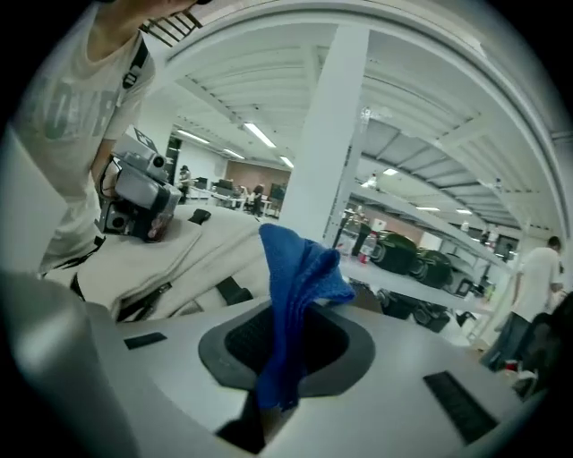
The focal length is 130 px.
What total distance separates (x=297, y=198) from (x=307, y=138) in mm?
279

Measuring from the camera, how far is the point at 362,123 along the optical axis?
50.4 centimetres

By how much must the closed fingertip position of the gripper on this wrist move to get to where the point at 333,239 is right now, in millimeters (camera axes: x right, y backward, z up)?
(228, -563, 2)

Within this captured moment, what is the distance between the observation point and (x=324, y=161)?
53.9cm

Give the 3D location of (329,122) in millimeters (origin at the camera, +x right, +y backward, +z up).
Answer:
(173, -499, 476)

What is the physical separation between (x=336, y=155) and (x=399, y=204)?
39.4cm

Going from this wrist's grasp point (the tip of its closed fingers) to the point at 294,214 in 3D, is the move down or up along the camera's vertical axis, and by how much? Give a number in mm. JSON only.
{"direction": "up", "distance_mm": 123}

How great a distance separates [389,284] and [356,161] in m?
0.691

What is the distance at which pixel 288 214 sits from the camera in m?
0.619

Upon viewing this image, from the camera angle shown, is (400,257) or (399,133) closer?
(399,133)

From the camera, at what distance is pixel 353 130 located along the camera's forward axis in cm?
48.5

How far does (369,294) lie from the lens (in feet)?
1.383

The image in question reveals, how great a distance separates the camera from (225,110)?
2169mm

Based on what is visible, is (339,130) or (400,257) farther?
(400,257)

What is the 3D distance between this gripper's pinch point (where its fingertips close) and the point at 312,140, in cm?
62.7

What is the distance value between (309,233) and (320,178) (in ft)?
0.827

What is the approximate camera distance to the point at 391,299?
89.9 centimetres

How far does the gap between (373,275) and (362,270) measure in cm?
8.0

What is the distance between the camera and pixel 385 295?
3.168ft

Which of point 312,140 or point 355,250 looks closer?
point 312,140

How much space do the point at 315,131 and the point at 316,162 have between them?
15.0cm

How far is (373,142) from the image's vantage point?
773 millimetres

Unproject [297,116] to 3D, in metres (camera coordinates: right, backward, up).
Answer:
(0.145, -2.168, 2.188)

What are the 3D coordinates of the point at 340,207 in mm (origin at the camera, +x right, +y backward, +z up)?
(241, -617, 107)
